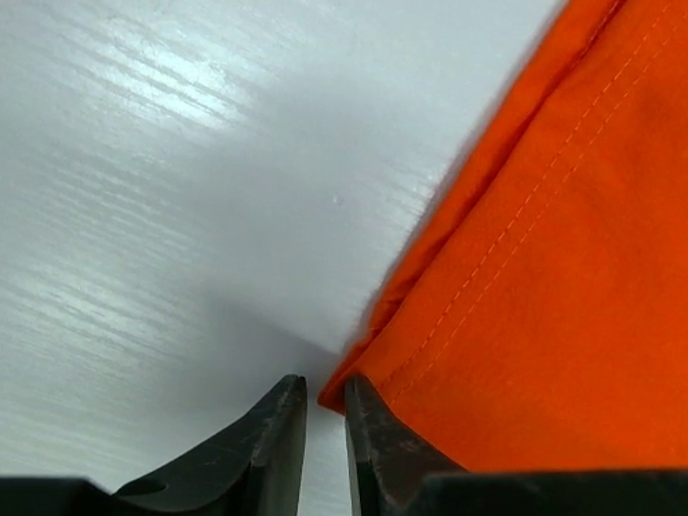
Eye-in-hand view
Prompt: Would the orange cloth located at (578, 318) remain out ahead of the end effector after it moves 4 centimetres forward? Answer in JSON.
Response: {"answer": false}

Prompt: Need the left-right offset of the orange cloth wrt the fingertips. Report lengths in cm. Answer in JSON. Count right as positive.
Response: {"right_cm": 7.3}

